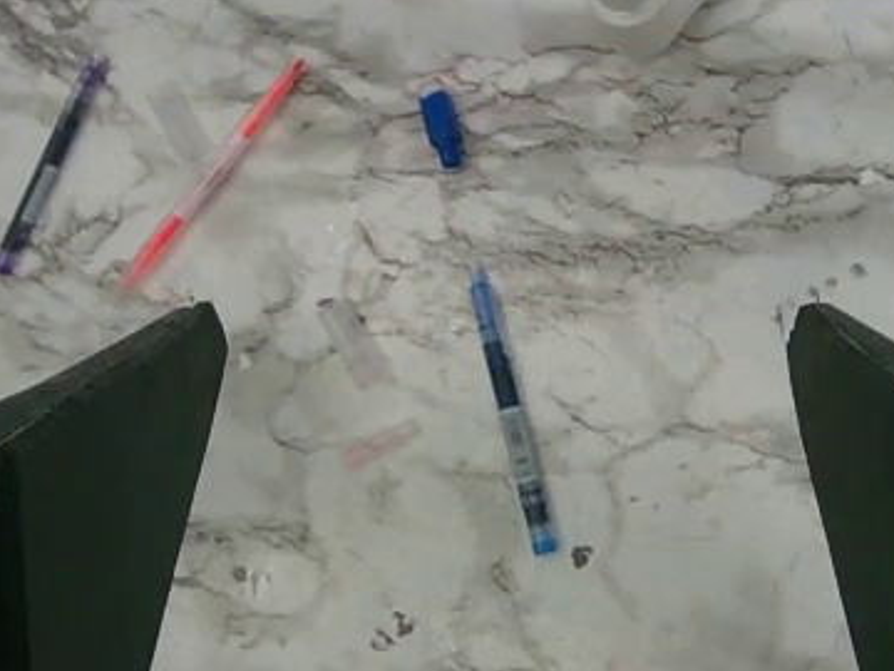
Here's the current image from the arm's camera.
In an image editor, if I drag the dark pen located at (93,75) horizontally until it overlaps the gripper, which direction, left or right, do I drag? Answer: right
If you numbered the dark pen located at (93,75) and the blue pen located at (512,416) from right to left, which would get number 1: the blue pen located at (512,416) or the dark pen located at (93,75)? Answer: the blue pen
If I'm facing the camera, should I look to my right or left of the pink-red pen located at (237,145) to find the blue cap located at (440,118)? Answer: left
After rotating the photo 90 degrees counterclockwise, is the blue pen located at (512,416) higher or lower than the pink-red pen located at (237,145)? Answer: higher
